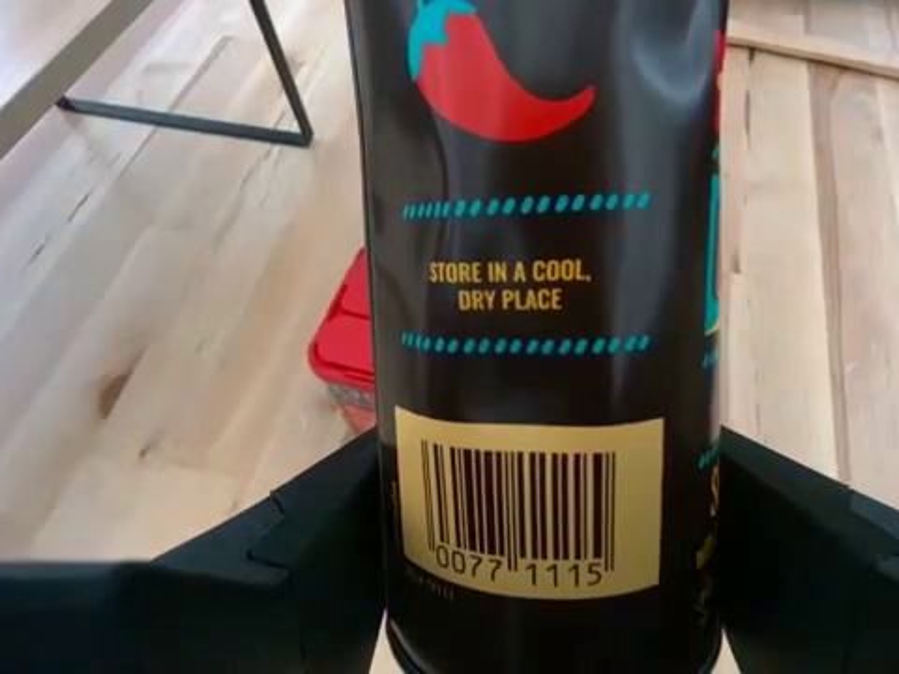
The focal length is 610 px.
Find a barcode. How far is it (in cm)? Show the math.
Position in the image: (519, 504)
Endpoints: (426, 502), (613, 514)
Size in the image = √((613 - 426)² + (514 - 502)²) = 187 px
Actual size ≈ 2.2 cm
Distance = focal length × actual size / size in the image = 610 × 2.2 / 187 = 7.2 cm
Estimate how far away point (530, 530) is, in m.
0.07
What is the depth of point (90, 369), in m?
0.33
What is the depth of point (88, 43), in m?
0.23
